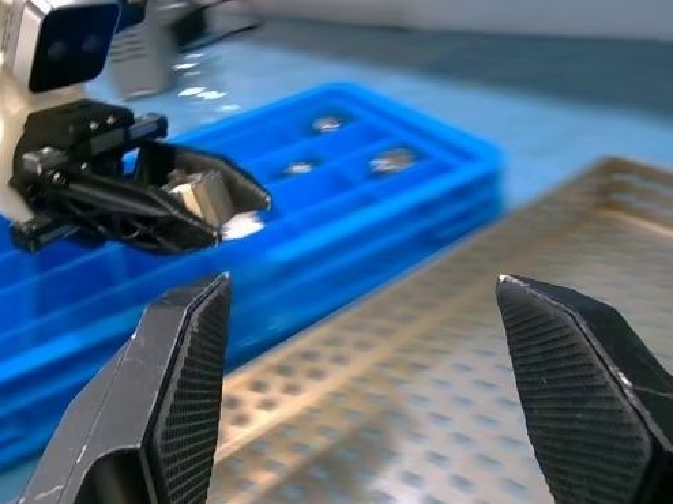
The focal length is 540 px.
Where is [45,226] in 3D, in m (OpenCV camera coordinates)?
(-0.124, -0.011, 0.220)

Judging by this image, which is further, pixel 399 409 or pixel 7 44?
pixel 399 409

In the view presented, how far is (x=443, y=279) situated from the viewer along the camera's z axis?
0.29 metres

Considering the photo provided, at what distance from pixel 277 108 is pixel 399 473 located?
1.074 ft

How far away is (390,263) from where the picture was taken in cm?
31.1

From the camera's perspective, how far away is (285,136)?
472mm

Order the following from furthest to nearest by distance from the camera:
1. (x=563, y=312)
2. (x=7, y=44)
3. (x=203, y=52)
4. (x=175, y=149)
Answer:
(x=203, y=52), (x=175, y=149), (x=7, y=44), (x=563, y=312)

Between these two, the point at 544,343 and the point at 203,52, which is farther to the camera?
the point at 203,52

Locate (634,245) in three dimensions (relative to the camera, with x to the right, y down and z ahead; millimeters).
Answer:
(175, -4, 327)

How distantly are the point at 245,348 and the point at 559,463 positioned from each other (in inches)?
8.82

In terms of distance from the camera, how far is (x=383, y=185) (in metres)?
0.36

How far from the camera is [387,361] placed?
28.4 centimetres

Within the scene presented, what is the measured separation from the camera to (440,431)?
0.25 m

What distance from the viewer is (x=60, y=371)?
0.806 ft

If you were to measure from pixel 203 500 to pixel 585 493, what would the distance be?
0.05 m

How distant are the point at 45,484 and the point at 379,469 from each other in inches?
7.84

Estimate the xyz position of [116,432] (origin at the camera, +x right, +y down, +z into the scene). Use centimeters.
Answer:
(-2.5, 2.1, 6.0)

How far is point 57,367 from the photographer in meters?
0.24

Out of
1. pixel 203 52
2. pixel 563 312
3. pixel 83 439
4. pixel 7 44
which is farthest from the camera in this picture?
pixel 203 52

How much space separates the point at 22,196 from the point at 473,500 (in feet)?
0.74

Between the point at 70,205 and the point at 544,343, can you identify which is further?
the point at 70,205

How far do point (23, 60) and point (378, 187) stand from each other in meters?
0.22

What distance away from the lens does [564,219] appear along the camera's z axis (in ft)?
1.11
